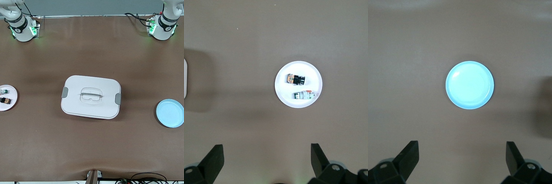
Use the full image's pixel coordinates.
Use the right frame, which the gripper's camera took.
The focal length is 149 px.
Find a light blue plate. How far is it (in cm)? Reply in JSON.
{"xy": [469, 85], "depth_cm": 58.6}
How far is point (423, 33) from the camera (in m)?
0.570
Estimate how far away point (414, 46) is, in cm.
57.4
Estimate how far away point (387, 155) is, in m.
0.616
